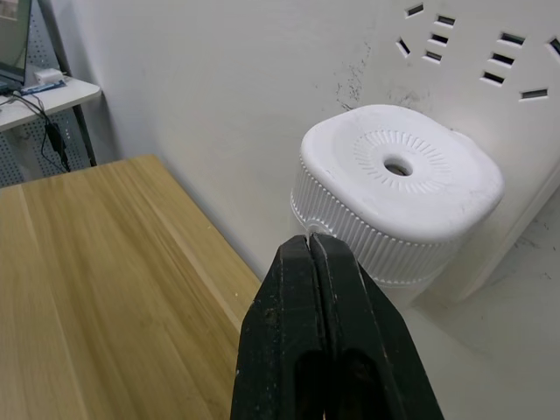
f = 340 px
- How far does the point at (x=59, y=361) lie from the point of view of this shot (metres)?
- 0.299 m.
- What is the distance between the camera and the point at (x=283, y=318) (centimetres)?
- 6.1 cm.
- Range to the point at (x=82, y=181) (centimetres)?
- 52.0 cm.
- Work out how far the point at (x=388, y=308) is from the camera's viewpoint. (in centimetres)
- 6.8 cm.
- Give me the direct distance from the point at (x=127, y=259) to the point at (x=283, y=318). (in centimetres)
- 38.9 cm.
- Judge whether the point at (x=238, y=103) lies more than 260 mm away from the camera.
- Yes.
